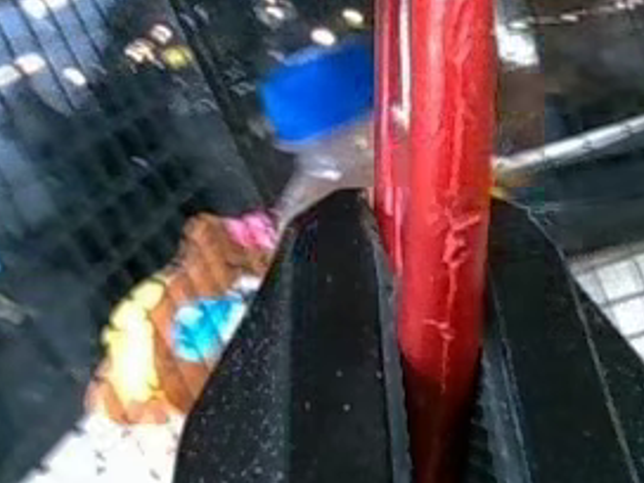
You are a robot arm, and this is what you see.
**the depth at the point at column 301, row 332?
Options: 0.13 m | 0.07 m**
0.07 m

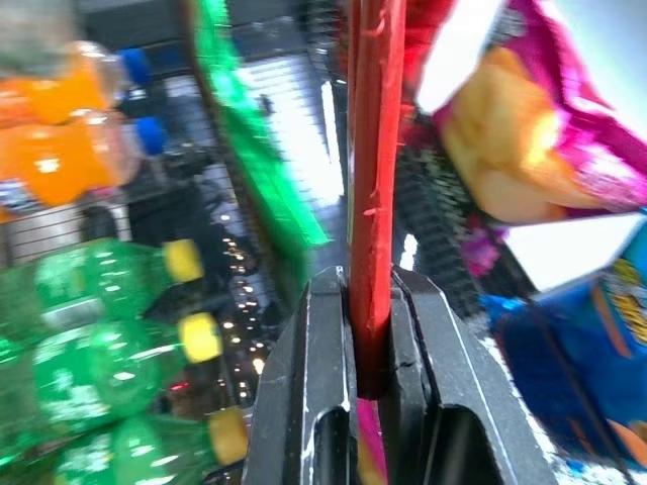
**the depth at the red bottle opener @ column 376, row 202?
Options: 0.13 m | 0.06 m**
0.06 m

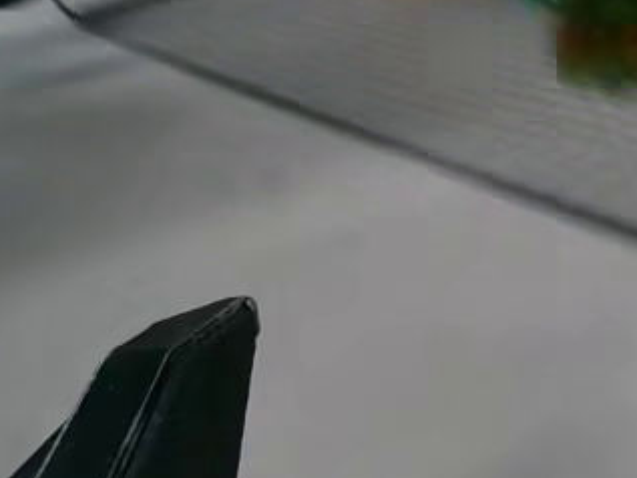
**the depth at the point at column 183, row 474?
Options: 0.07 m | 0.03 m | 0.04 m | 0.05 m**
0.07 m

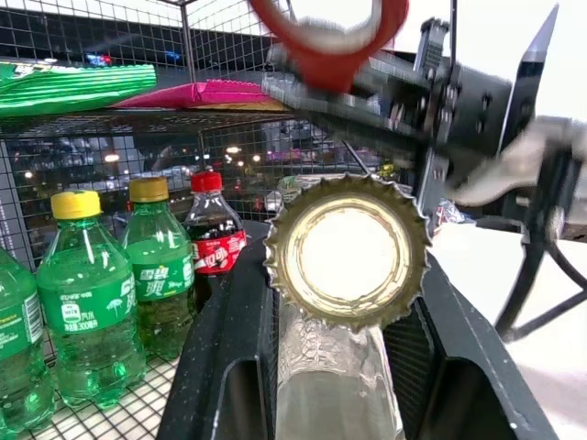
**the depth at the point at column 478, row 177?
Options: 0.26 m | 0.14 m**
0.14 m

